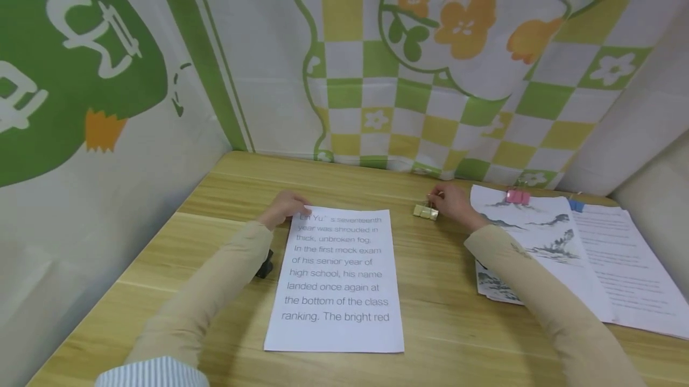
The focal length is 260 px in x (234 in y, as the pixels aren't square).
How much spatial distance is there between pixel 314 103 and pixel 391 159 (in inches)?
9.63

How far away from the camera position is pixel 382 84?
546 mm

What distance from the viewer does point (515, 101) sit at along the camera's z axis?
1.727 ft

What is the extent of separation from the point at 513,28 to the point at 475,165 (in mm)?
347

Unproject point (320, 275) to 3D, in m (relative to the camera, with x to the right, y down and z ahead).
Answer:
(-0.059, 0.167, 0.481)

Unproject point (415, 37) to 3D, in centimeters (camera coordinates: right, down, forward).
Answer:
(10.9, -29.9, 45.8)

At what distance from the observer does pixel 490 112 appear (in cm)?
51.2

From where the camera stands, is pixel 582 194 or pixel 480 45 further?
pixel 582 194

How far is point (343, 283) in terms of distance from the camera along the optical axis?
470 millimetres

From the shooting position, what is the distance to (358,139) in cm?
64.0

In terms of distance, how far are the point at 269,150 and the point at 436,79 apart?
453 millimetres

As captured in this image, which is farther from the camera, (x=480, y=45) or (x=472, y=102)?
(x=472, y=102)

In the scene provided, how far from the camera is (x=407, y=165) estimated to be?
2.225ft

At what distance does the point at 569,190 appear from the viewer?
66.4 centimetres

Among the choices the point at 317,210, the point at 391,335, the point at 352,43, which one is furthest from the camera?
the point at 317,210

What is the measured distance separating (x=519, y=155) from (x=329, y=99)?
44.7 cm

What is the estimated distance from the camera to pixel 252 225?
0.402m

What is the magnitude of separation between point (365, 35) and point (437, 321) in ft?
1.876

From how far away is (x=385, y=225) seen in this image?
0.560m

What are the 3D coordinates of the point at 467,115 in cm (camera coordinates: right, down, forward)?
(23.0, -17.1, 52.8)

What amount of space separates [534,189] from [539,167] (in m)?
0.067

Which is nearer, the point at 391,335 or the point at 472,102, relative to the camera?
the point at 391,335

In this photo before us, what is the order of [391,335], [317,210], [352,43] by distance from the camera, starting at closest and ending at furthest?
[391,335]
[352,43]
[317,210]
